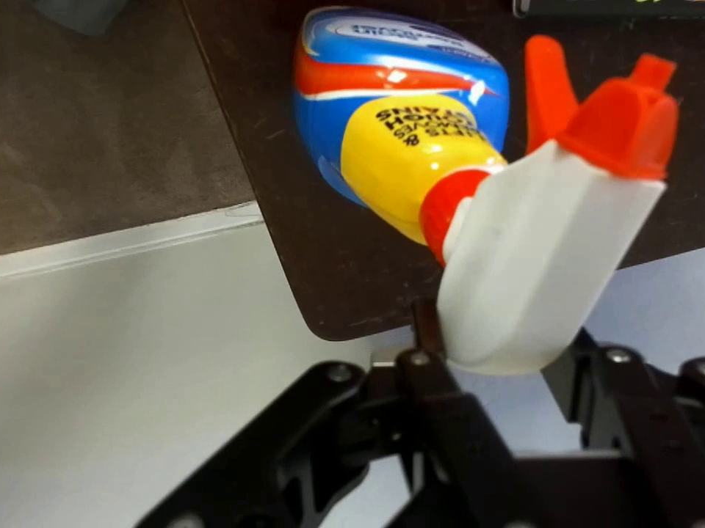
**depth from camera for the spot at pixel 100,120
A) 166 cm
B) 113 cm
C) 244 cm**
B

**How do the spot at pixel 352,459 and the spot at pixel 205,202 compare, which is closer to the camera?
A) the spot at pixel 352,459
B) the spot at pixel 205,202**
A

**Would you say the spot at pixel 686,54 lies more than 70 cm from where the camera is?
A) Yes
B) No**
B

**closer to camera: the spot at pixel 126,94 or the spot at pixel 585,150?
A) the spot at pixel 585,150
B) the spot at pixel 126,94**
A

**What's the distance to the spot at pixel 689,334 from the camera position?
A) 38 cm
B) 69 cm
C) 125 cm**
B

**I need the actual distance from the spot at pixel 585,150 to the spot at pixel 100,120, not the on-screen one.
A) 177 cm
B) 120 cm**
B

